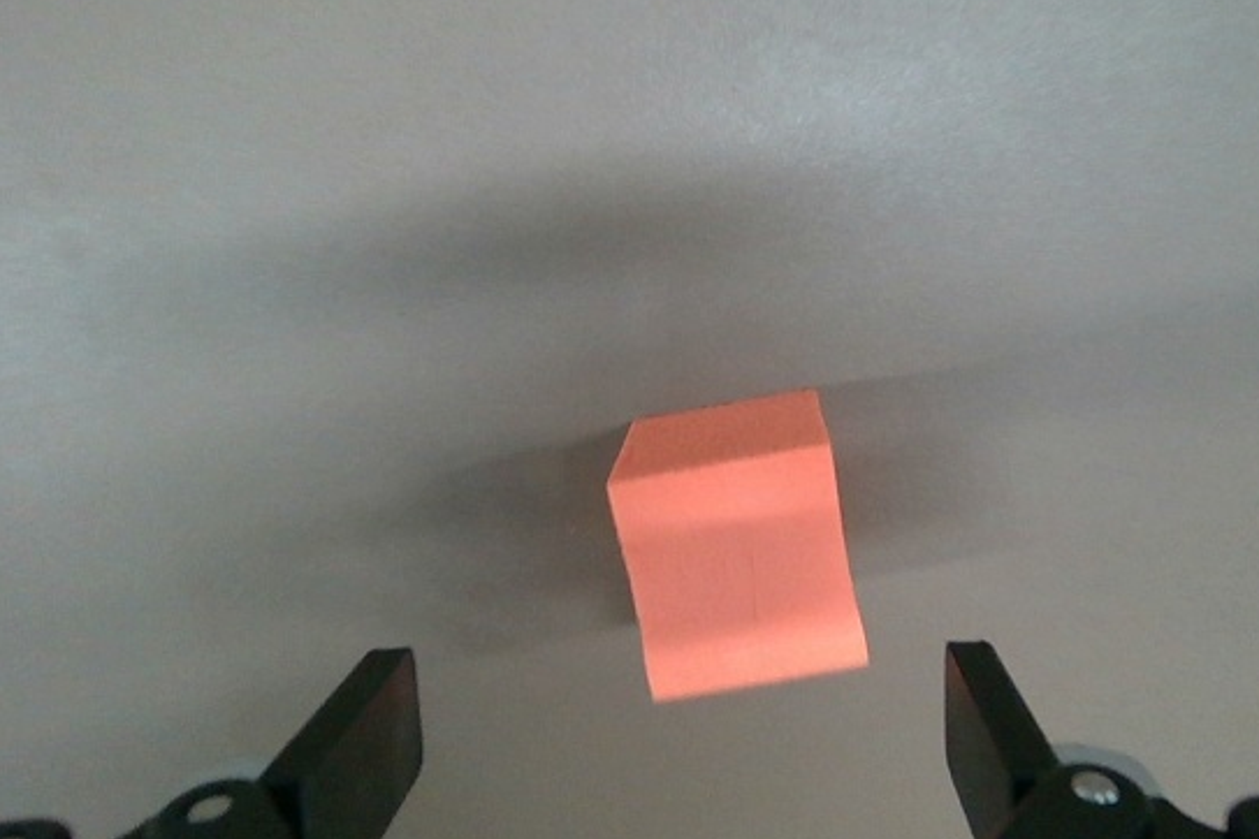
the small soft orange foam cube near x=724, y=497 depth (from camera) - 23.3 cm
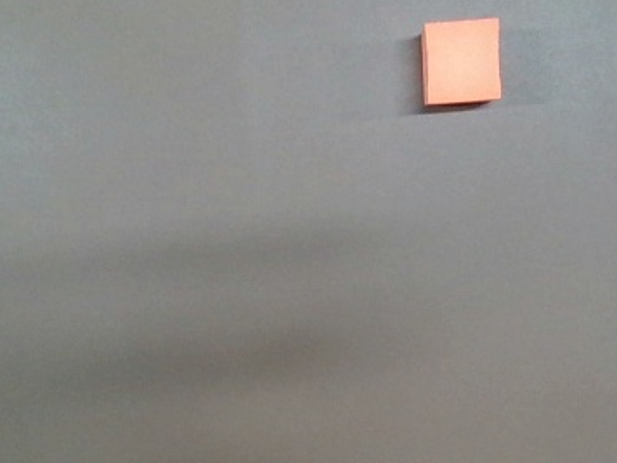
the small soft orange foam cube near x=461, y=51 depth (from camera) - 54.3 cm
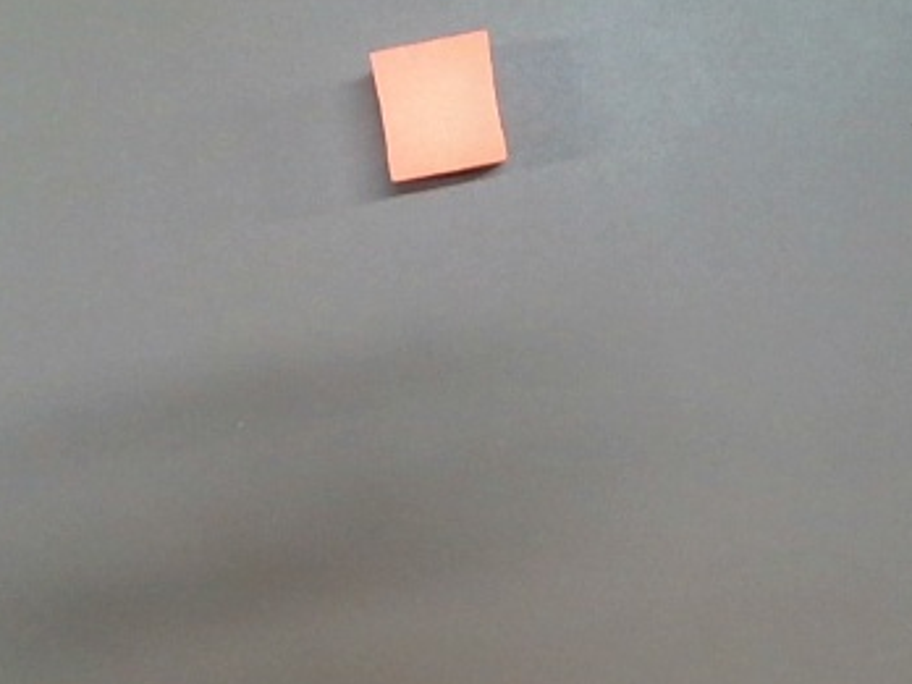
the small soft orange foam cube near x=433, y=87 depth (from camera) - 50.8 cm
